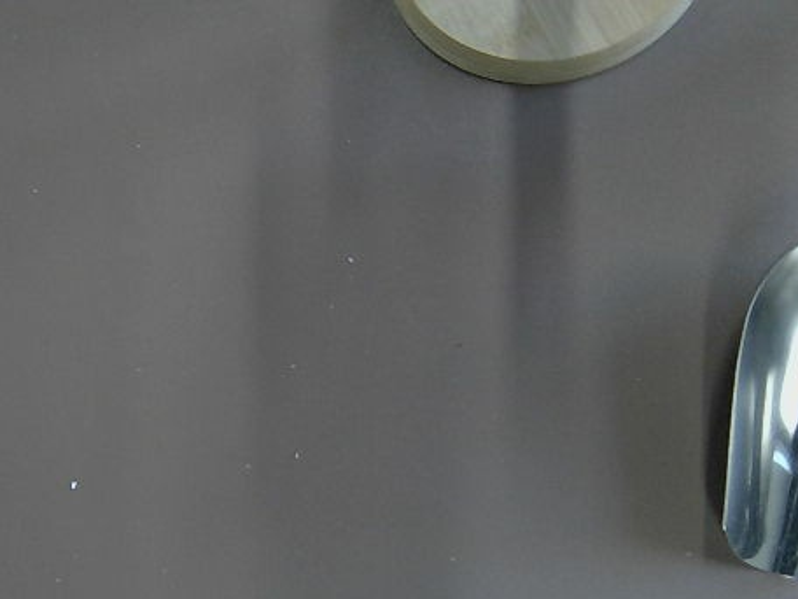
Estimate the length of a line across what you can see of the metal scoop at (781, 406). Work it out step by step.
Real size: about 12.8 cm
Endpoints: (781, 260), (781, 573)
Size in pixels = 573 - 260 = 313 px
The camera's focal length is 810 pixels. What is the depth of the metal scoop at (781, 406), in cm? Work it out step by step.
Distance = focal length * real size / size in pixels = 810 * 12.8 / 313 = 33.1 cm
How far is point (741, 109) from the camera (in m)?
0.357
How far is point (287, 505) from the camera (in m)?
0.385
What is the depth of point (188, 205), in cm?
40.5
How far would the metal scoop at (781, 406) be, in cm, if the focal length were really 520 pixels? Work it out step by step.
Distance = focal length * real size / size in pixels = 520 * 12.8 / 313 = 21.3 cm
